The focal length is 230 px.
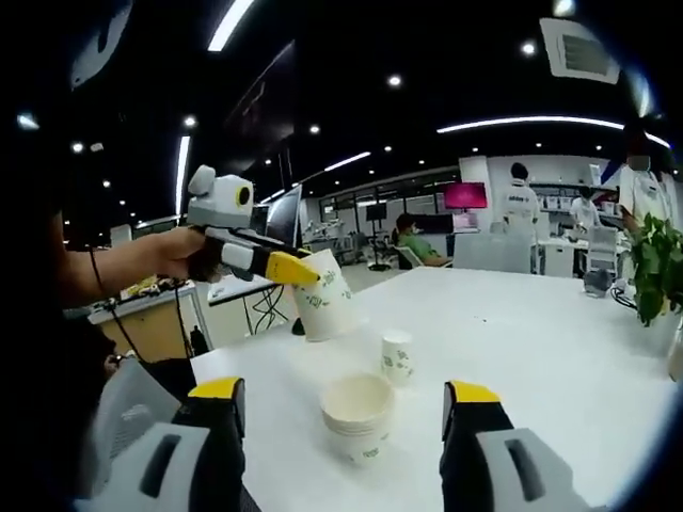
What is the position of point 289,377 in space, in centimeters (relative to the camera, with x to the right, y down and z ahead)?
(-10.4, 20.4, 40.2)

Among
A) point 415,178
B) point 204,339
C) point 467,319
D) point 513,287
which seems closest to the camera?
point 467,319

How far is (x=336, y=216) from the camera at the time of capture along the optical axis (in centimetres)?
576.7

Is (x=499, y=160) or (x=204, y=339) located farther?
(x=499, y=160)

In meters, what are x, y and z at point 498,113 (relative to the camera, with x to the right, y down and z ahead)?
(2.383, -2.445, 2.137)

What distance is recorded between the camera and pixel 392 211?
5.416 m

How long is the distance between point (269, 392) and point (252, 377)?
70 millimetres

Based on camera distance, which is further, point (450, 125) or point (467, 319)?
point (450, 125)

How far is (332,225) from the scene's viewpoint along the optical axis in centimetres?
524.8

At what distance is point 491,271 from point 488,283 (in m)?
0.221

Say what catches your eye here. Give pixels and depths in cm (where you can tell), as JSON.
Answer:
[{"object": "single small cup", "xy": [397, 355], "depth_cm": 33.0}, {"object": "white table", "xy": [534, 342]}]

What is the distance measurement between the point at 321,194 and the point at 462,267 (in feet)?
17.199

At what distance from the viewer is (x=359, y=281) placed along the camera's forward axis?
4033 millimetres

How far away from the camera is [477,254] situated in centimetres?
103.8

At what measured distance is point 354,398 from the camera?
21.1cm

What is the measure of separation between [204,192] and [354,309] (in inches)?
8.57

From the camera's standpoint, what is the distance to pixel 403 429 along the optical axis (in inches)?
9.57

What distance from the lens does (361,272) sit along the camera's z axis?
4.704m
